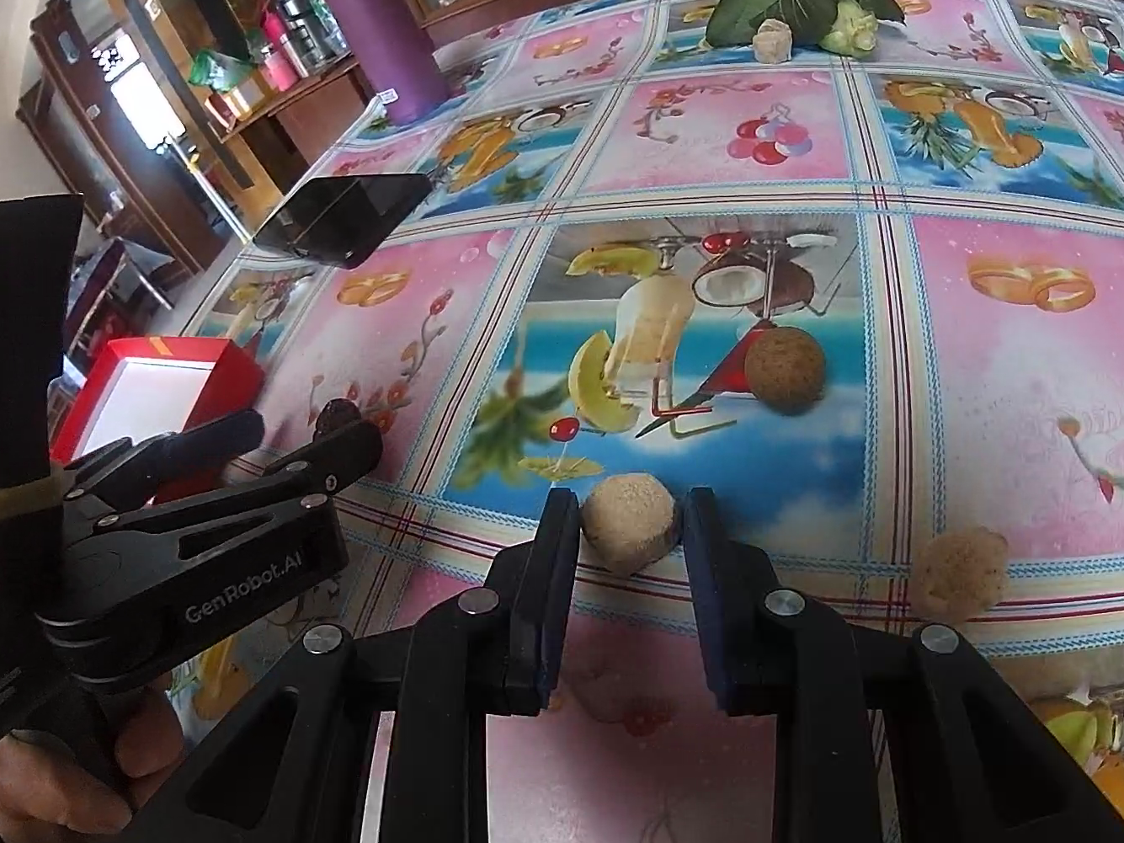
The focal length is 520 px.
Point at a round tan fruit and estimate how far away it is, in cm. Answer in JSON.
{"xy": [630, 520], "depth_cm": 11.6}
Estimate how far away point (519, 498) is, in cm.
14.6
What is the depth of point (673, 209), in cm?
20.5
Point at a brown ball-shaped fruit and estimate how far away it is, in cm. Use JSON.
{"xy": [785, 356], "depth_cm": 12.6}
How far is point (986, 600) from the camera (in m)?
0.083
